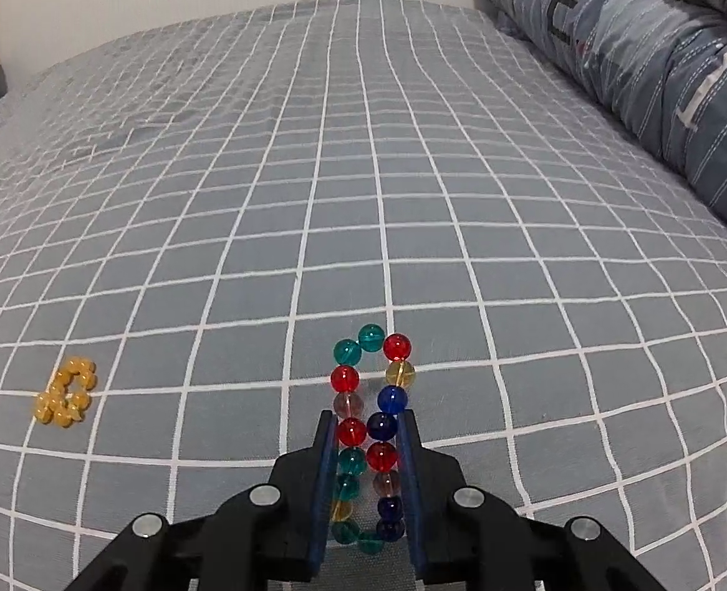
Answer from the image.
Along the camera's viewing axis, pixel column 149, row 146 is 37 cm out.
The image puts pixel column 577, row 30 at a depth of 43 cm.
The estimated depth of pixel column 439, row 77 from the camera is 50 cm.
Seen from the camera, pixel column 132, row 420 lies at a depth of 15 cm.
Relative to the camera, pixel column 313, row 366 sits at a depth of 17 cm.
Seen from the camera, pixel column 492, row 178 lies at a depth of 30 cm.
